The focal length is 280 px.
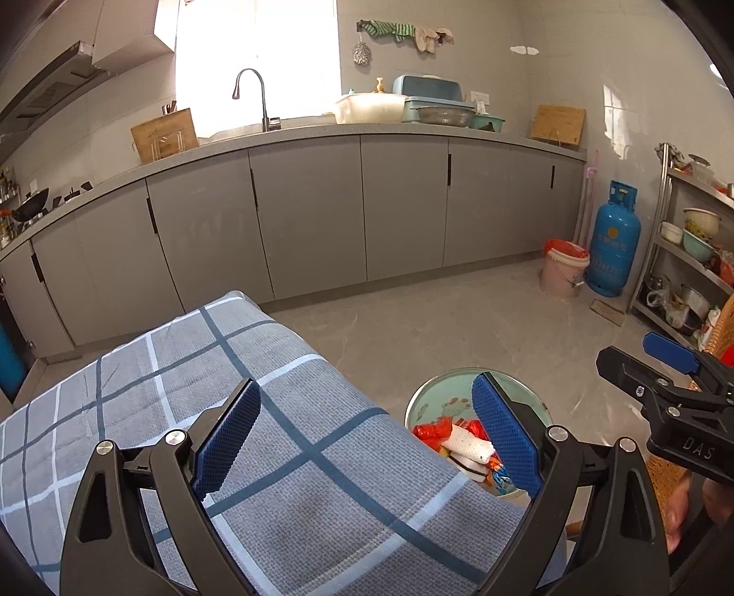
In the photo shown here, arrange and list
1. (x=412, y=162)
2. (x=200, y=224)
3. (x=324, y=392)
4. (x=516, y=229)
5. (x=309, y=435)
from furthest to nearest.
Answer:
(x=516, y=229)
(x=412, y=162)
(x=200, y=224)
(x=324, y=392)
(x=309, y=435)

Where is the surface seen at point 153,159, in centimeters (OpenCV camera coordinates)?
(-108.4, -73.0, 102.4)

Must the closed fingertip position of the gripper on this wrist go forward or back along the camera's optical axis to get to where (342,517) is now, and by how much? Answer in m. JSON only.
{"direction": "forward", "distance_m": 0.035}

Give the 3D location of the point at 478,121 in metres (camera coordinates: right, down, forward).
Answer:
(0.625, -0.978, 1.230)

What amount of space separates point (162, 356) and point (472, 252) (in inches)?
56.46

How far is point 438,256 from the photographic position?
4.457 ft

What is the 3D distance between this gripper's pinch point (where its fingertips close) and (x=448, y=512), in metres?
0.140

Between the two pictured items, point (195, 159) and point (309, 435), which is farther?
point (195, 159)

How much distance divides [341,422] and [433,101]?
141.2cm

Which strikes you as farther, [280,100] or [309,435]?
[280,100]

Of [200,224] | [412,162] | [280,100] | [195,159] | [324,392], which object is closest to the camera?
[324,392]

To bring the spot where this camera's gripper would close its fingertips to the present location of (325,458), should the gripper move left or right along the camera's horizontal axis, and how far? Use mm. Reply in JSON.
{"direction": "left", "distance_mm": 32}

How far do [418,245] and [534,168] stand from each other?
853 mm

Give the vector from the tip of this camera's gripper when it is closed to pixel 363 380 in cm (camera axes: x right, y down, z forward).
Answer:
(-0.2, 23.3, 80.0)

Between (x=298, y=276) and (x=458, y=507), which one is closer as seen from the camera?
(x=458, y=507)

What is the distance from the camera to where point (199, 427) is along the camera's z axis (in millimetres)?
72

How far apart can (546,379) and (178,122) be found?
1.981 metres

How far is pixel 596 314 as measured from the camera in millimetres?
1109

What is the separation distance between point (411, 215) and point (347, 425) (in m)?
1.103

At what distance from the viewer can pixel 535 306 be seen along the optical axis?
1211 mm

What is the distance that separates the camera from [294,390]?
10.93 inches

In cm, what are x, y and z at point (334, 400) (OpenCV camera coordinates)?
(-2.8, 9.8, 26.5)

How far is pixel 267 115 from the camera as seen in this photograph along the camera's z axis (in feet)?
3.740

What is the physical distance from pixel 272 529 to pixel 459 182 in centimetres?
135.6

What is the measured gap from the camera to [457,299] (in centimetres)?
129.9

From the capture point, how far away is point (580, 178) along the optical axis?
4.574 feet

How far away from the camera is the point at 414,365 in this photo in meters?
0.976
